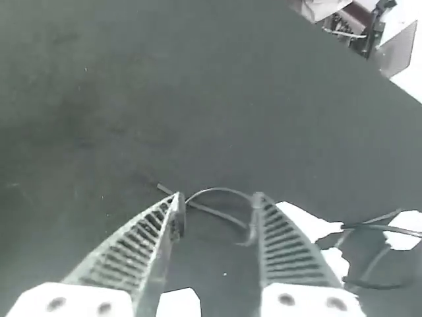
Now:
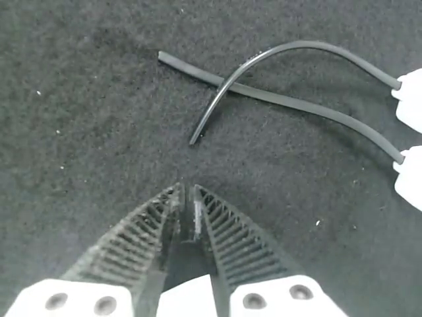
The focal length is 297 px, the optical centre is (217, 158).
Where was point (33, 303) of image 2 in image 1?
on the gripper
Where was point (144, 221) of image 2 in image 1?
on the gripper
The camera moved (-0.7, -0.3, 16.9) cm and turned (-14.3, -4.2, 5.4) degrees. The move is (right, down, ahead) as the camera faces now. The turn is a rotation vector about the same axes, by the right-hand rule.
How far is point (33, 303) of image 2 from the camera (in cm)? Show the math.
Same point in image 1: it moves with the camera, so can't triangulate
Estimated depth ~ 7.3 cm
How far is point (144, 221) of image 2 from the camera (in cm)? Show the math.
Same point in image 1: it moves with the camera, so can't triangulate
Estimated depth ~ 10.8 cm
